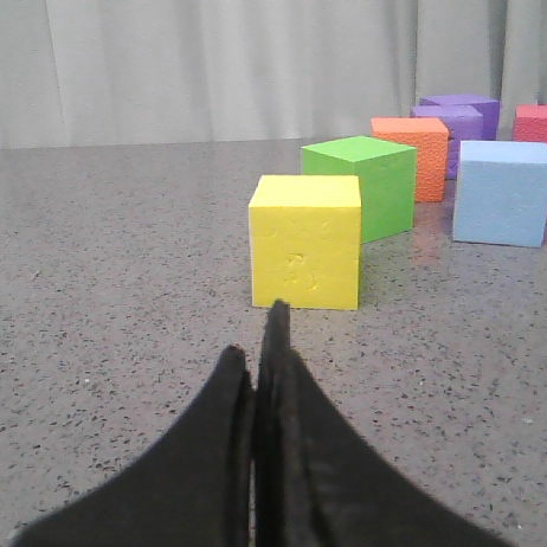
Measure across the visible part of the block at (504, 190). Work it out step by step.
Physical size ≈ 7.7 cm
Edge pixels: (500, 243), (508, 141)
Size in pixels = sqrt((508 - 500)^2 + (243 - 141)^2) = 102 px
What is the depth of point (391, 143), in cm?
42.9
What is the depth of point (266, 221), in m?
0.312
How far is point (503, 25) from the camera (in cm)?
71.5
